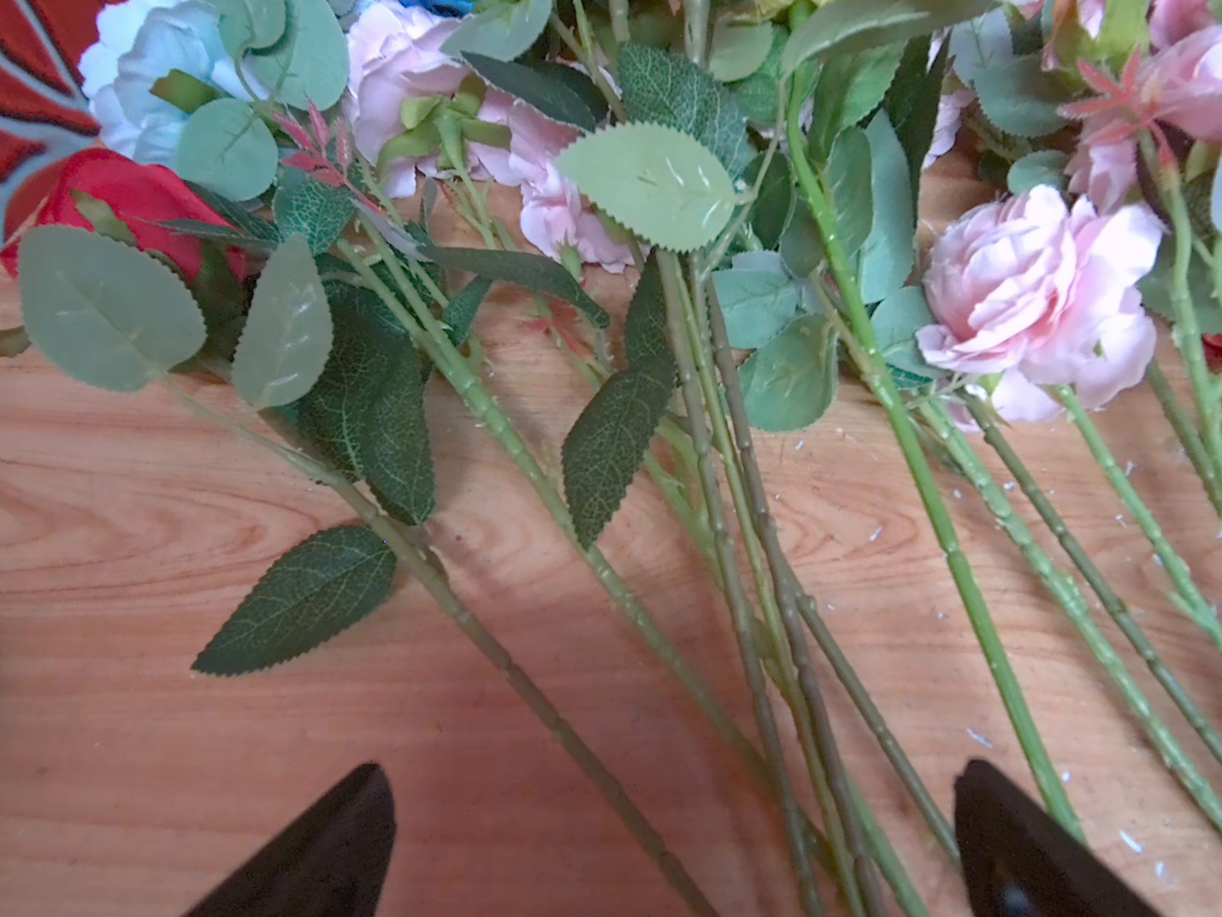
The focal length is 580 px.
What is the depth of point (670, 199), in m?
0.144
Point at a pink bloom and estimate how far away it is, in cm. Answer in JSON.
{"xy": [1036, 273], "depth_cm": 16.3}
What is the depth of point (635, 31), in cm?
17.6
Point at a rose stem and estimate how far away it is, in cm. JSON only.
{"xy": [870, 362], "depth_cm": 16.3}
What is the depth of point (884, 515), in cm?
18.5
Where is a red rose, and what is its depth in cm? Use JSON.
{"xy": [146, 194], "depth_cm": 17.8}
